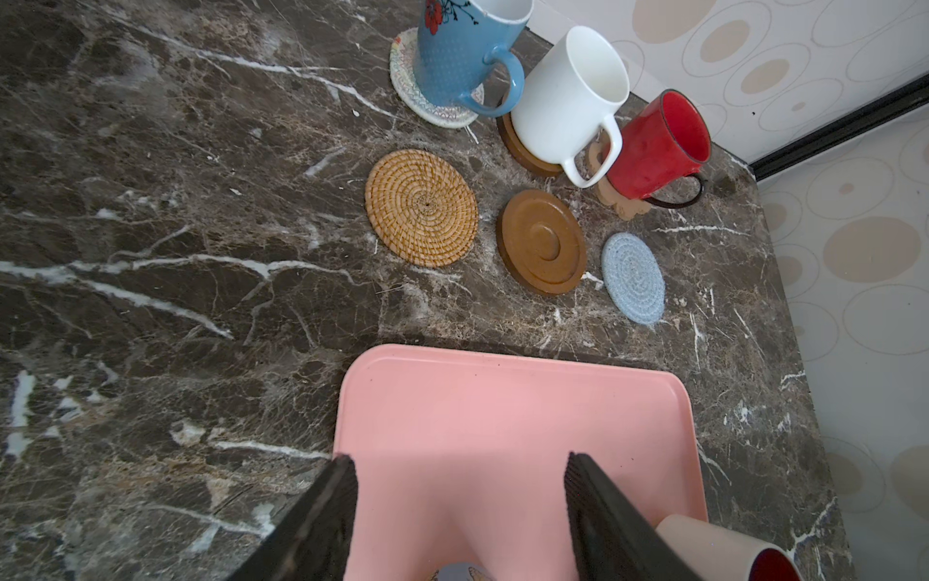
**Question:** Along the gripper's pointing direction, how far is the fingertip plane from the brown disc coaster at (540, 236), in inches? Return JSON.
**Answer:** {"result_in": 10.6}

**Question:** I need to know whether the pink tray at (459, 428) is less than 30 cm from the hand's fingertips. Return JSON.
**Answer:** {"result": true}

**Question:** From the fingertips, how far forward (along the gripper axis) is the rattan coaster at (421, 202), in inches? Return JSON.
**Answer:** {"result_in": 9.2}

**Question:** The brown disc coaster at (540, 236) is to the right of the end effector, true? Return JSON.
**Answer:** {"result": true}

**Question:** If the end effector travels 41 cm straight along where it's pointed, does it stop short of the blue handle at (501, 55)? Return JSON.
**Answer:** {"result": false}

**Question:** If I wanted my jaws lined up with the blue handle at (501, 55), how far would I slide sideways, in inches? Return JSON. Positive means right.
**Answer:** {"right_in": 1.4}

